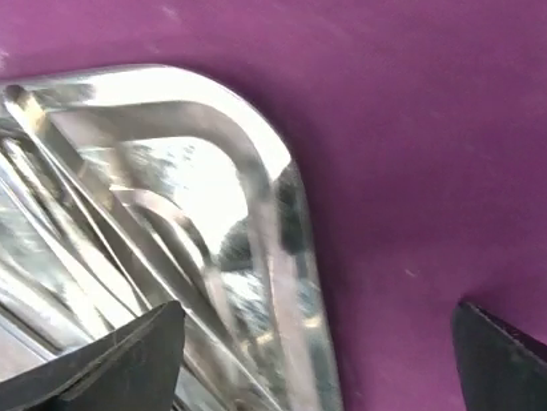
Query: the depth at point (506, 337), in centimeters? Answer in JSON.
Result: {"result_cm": 10.7}
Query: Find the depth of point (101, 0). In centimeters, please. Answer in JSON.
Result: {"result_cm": 13.9}
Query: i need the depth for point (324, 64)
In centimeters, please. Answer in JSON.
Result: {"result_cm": 12.7}
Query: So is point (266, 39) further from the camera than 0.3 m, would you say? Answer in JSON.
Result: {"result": false}
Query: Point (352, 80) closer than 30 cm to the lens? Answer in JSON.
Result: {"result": true}
